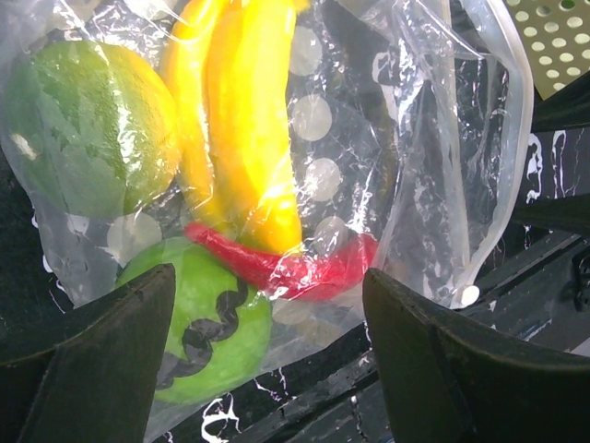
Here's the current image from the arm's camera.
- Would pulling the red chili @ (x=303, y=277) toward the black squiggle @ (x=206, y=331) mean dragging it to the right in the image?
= no
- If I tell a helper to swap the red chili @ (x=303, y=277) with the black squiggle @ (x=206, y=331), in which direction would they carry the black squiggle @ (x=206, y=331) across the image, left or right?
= right
